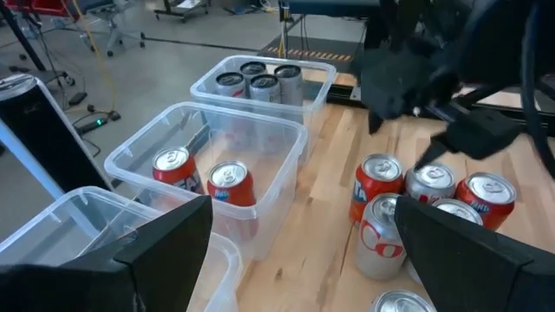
Input: Distance between the surface at (342, 61) and the surface at (488, 124) please
Output: approximately 106.7 inches
Input: Distance between the surface at (57, 194) and the surface at (241, 61) please
Output: approximately 31.1 inches
Input: Distance between the surface at (39, 74) and the surface at (186, 207) please
Output: approximately 156.7 inches
Input: Give me the range from the camera to the surface at (57, 194).
Output: approximately 36.4 inches
